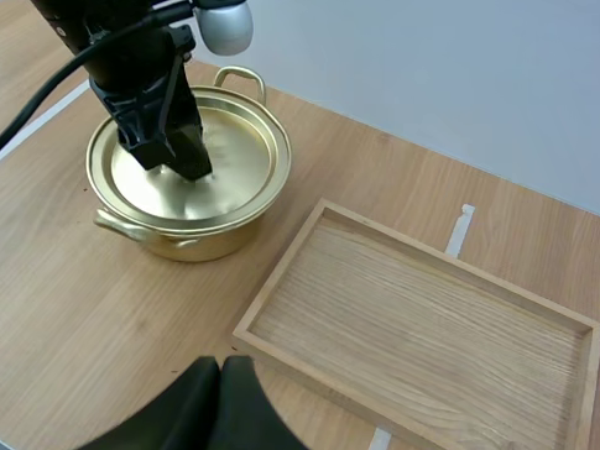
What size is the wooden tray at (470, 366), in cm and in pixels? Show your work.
Actual size ≈ 25.8 cm
Edge pixels: (280, 260), (589, 430)
Size in the image = √((589 − 280)² + (430 − 260)²) = 353 px
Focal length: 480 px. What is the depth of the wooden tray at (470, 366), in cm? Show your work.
Depth = focal length × actual size / size in the image = 480 × 25.8 / 353 = 35.1 cm
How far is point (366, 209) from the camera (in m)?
0.474
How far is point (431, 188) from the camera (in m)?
0.494
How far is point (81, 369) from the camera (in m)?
0.364
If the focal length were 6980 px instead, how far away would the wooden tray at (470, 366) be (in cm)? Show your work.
Depth = focal length × actual size / size in the image = 6980 × 25.8 / 353 = 510.2 cm
